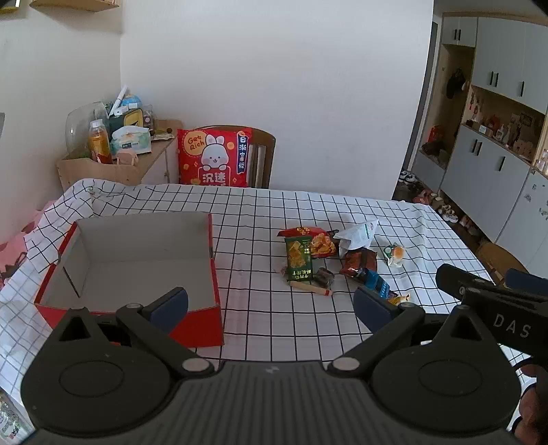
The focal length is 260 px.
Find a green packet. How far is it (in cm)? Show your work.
Position in the image: (297, 246)
Opposite edges: (298, 236), (299, 280)
Apparent span = √((299 - 298)² + (280 - 236)²) = 44 px
Real span ≈ 8.2 cm
Depth = focal length · real span / apparent span = 260 · 8.2 / 44 = 48.5 cm
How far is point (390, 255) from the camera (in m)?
0.53
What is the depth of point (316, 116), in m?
1.21
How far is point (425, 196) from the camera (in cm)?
241.1
